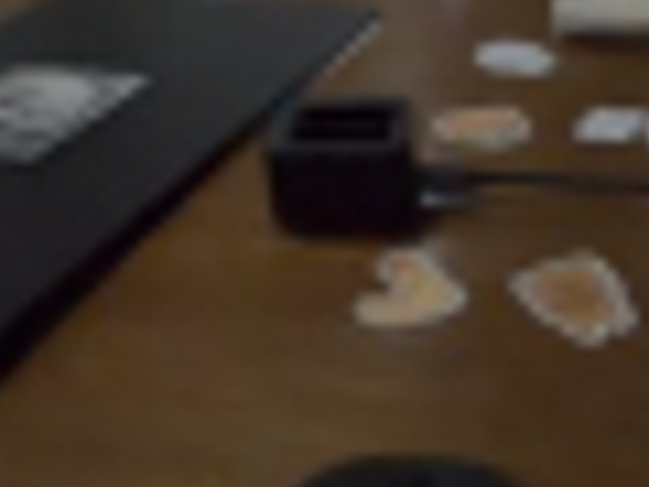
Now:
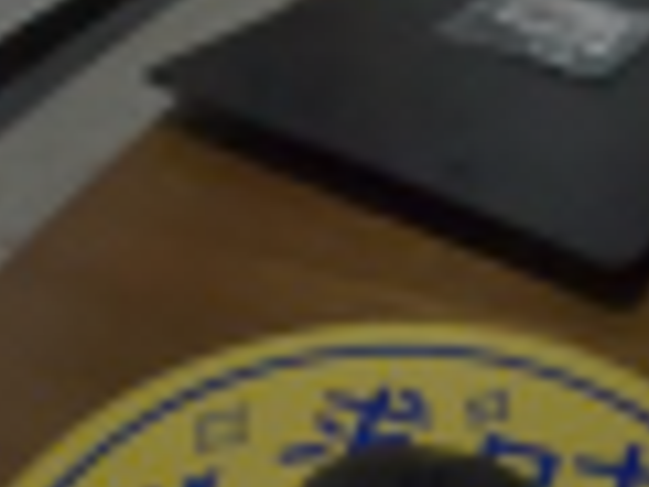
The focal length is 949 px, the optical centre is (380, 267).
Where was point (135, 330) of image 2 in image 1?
out of view
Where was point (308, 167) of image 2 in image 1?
out of view
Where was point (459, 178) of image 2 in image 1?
out of view
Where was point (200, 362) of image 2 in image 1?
out of view
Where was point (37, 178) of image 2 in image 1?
out of view
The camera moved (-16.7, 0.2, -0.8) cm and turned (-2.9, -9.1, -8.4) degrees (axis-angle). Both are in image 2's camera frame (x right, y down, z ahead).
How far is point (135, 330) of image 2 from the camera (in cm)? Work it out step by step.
In image 1: out of view, so can't triangulate
Depth ≈ 30.0 cm
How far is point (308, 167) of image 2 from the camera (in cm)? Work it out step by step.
In image 1: out of view, so can't triangulate
Depth ≈ 36.9 cm
